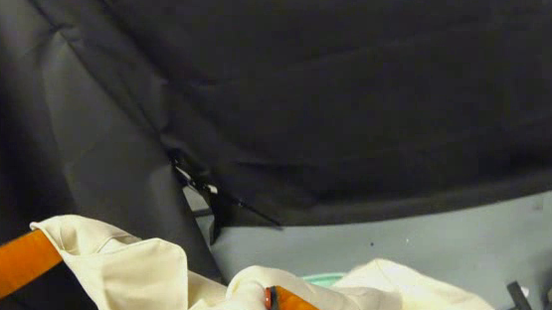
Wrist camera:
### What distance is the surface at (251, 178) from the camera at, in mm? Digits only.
1156

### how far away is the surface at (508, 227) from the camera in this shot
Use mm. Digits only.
891

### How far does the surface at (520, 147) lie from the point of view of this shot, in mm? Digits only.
827

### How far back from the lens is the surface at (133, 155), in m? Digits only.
0.932

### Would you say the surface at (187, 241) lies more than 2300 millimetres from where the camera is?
no

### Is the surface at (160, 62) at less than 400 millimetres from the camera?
no

